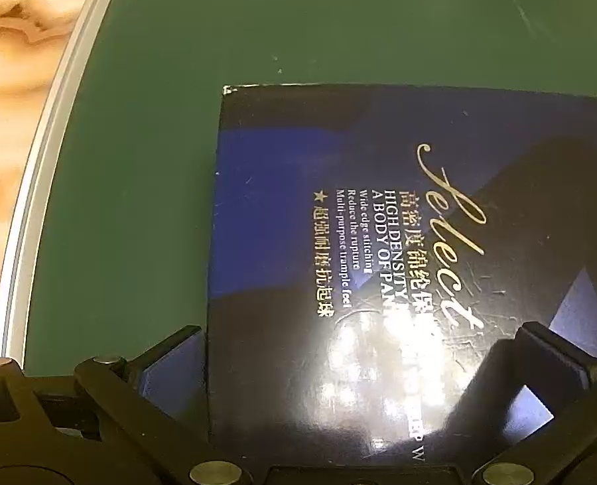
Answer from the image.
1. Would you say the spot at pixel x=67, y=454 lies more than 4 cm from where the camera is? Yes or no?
yes
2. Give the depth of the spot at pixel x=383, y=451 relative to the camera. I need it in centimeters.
12.9 cm
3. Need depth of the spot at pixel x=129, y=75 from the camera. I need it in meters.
0.249 m
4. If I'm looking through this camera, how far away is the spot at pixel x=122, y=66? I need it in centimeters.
25.2 cm
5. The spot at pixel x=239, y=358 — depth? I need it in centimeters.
14.0 cm
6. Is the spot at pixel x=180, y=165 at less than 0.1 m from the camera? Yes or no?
no
